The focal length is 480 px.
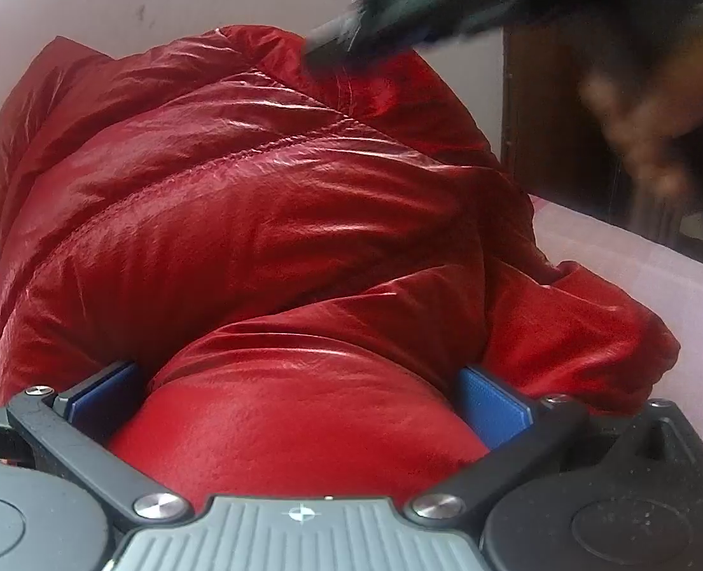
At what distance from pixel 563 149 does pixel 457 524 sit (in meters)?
1.056

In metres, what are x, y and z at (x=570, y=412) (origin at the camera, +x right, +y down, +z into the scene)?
(0.047, 0.027, 0.091)

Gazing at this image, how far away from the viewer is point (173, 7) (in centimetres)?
39.5

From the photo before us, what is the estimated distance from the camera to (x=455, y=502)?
0.220 feet

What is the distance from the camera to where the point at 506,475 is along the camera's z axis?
2.90 inches

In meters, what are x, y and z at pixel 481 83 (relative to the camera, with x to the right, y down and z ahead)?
(0.224, -0.331, 0.722)

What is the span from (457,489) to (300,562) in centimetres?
2.9

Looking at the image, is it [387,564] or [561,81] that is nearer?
[387,564]

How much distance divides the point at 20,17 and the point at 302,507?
1.537 feet

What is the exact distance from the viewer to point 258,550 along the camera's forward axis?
0.178 feet

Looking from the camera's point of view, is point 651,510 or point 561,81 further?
point 561,81

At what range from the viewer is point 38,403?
84 millimetres

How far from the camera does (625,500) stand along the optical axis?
60 mm

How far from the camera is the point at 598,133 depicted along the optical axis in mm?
1017

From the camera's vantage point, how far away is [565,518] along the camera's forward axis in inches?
2.34

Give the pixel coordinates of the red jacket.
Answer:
[243,188]

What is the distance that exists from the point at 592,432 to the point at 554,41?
37.74 inches
